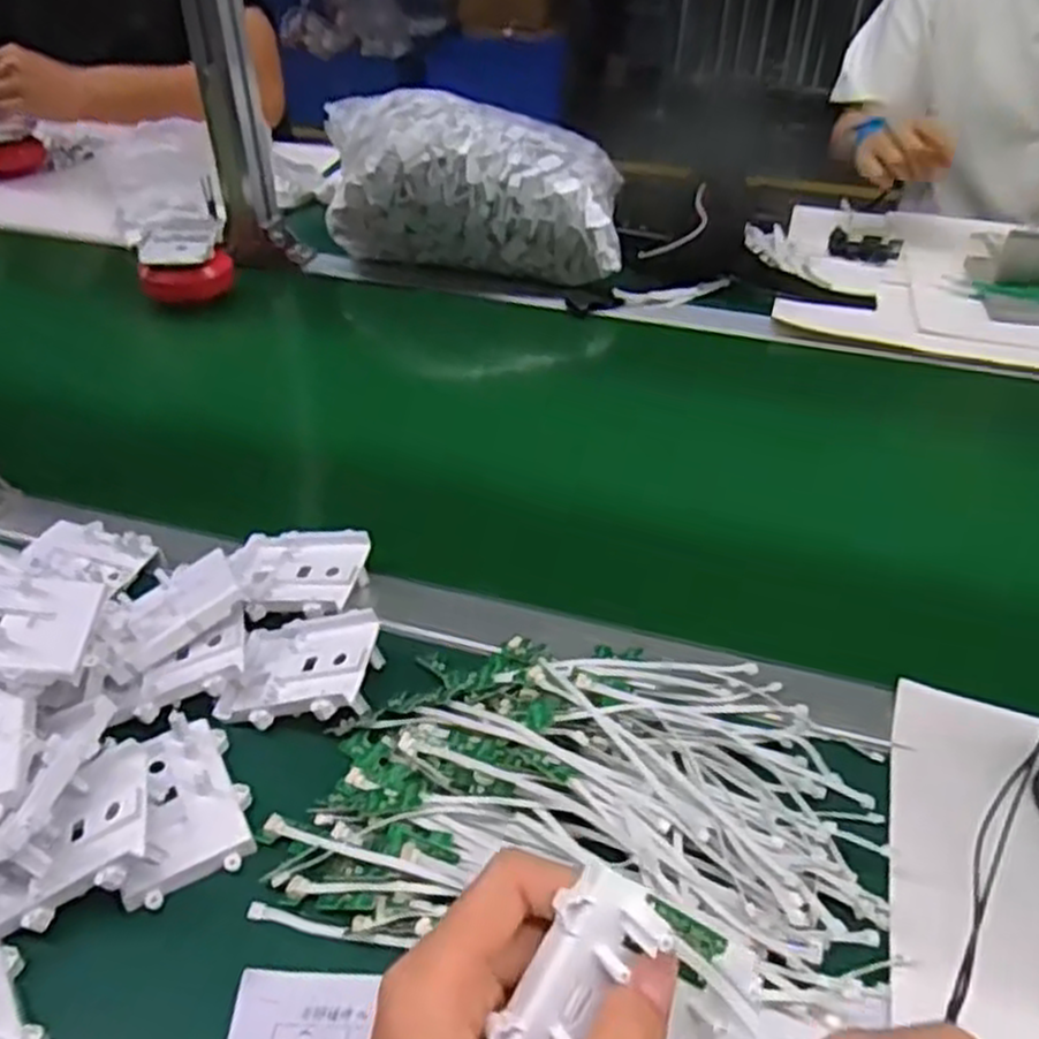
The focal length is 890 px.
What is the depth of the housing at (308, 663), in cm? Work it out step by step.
Opposite edges: (222, 691), (383, 663)
True size ≈ 9.0 cm
Size in pixels = √((383 − 222)² + (691 − 663)²) = 163 px
Depth = focal length × true size / size in pixels = 890 × 9.0 / 163 = 49.1 cm
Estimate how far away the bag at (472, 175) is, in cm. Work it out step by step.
Opposite edges: (328, 138), (620, 177)
True size ≈ 30.5 cm
Size in pixels = √((620 − 328)² + (177 − 138)²) = 295 px
Depth = focal length × true size / size in pixels = 890 × 30.5 / 295 = 92.0 cm
